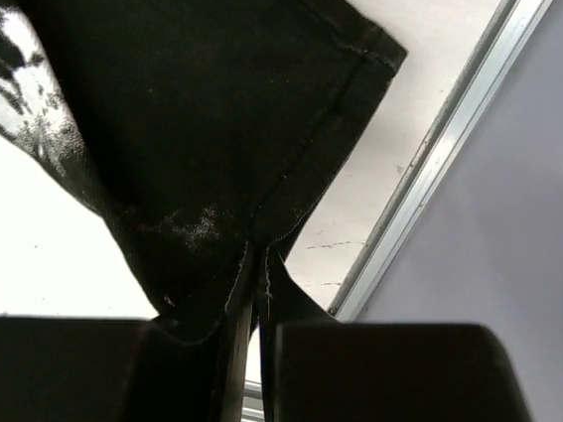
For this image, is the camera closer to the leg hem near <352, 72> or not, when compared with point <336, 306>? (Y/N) Y.
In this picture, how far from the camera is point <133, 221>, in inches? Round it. About 7 inches.
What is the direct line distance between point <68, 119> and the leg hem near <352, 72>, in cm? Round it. About 13 centimeters.
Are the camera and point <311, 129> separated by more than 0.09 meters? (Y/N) Y.
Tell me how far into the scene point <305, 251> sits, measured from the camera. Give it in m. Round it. About 0.22 meters.
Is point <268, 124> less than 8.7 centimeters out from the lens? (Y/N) N.
